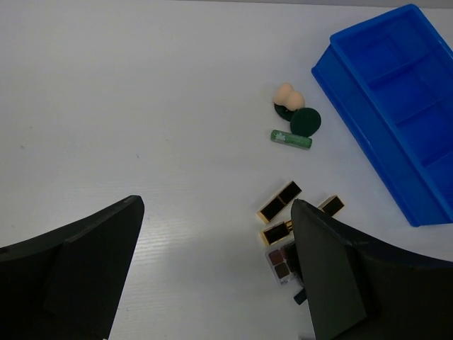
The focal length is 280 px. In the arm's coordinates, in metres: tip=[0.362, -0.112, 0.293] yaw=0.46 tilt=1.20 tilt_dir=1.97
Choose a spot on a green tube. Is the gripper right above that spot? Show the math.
Green tube: pixel (280, 137)
Where the gripper would land: (193, 240)
Error right in the picture: about 0.135 m
Error up in the picture: about 0.165 m
Picture right, in the arm's axes = (cos(yaw), sin(yaw)) = (cos(0.46), sin(0.46)) = (0.896, 0.444)
Picture up, in the arm's axes = (-sin(yaw), cos(yaw)) = (-0.444, 0.896)
Move = error right * picture right + error up * picture up = 0.135 * (0.896, 0.444) + 0.165 * (-0.444, 0.896) = (0.048, 0.208) m
New position = tip + move = (0.362, -0.112) + (0.048, 0.208) = (0.410, 0.096) m
Distance to move = sqrt(0.048^2 + 0.208^2) = 0.213 m
Lined up (within 0.02 m)? 0.213 >= 0.02, so no
